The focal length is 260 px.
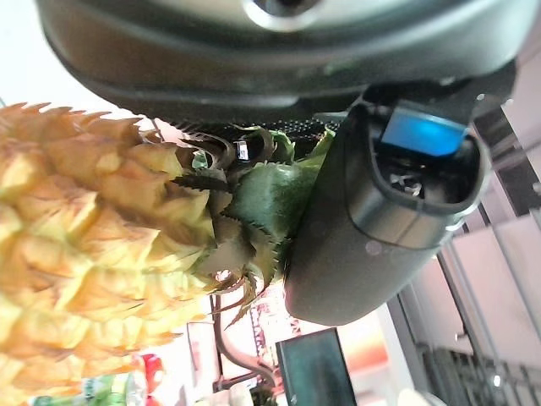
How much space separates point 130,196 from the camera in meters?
0.079

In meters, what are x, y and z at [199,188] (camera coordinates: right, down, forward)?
(-0.027, -0.009, 0.084)

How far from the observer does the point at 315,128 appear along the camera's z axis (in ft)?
0.255

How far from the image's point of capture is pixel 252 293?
9.2cm

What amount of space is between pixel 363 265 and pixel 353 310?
0.026 m

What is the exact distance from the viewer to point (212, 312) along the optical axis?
88 millimetres

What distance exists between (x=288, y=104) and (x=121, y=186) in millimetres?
58

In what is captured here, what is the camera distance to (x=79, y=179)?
0.078 m

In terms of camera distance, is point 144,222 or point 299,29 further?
point 144,222

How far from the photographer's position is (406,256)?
62 millimetres

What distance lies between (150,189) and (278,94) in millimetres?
51

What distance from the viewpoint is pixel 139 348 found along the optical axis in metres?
0.081

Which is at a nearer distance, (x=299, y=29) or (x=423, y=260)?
(x=299, y=29)

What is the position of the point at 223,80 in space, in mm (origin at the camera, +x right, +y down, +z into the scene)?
(-11, -26, 51)

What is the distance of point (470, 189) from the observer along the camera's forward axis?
5.4 cm

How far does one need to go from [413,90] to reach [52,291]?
101 millimetres

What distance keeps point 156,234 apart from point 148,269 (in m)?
0.011

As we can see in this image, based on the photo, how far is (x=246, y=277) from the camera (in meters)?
0.085

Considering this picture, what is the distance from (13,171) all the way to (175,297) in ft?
0.176

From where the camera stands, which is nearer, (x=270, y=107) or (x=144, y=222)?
(x=270, y=107)

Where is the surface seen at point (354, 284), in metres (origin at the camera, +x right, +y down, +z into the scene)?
(0.020, 0.019, 0.069)
